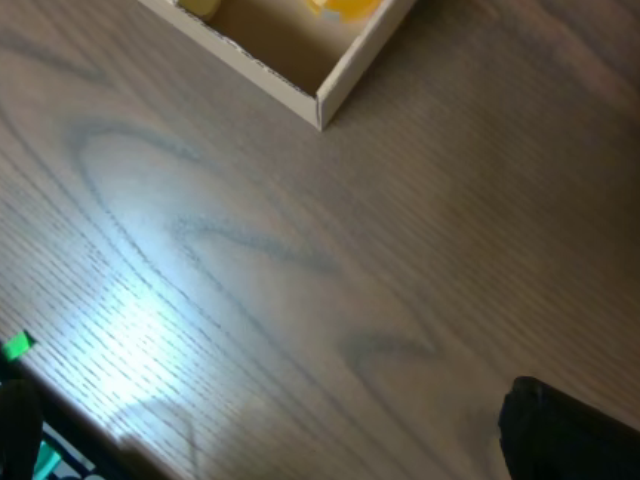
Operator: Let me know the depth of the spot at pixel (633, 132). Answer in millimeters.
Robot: 307 mm
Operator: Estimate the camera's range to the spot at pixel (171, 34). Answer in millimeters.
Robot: 301 mm
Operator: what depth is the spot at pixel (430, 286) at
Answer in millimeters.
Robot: 316 mm
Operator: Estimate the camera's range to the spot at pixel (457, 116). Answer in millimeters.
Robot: 306 mm
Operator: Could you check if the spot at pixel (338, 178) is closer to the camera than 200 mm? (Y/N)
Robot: N
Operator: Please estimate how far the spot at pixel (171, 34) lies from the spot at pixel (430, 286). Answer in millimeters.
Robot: 232 mm
